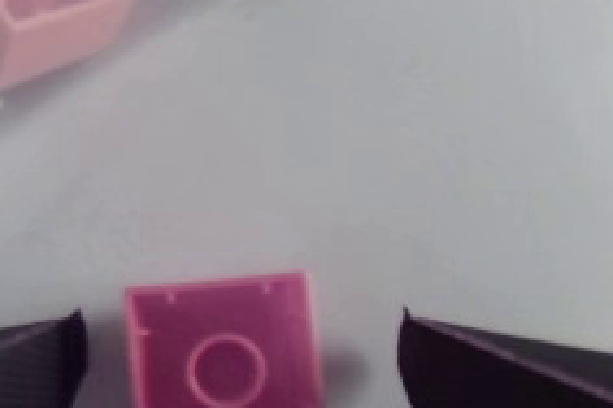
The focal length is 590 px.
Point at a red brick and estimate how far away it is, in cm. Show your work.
Pixel: (227, 365)
Endpoints: (131, 381), (319, 362)
Size in the image = √((319 - 131)² + (381 - 362)²) = 189 px
Physical size ≈ 3.2 cm
Distance from the camera = focal length · physical size / size in the image = 590 · 3.2 / 189 = 10.0 cm
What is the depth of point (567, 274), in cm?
12.2
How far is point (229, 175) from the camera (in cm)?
12.5
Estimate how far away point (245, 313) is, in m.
0.097
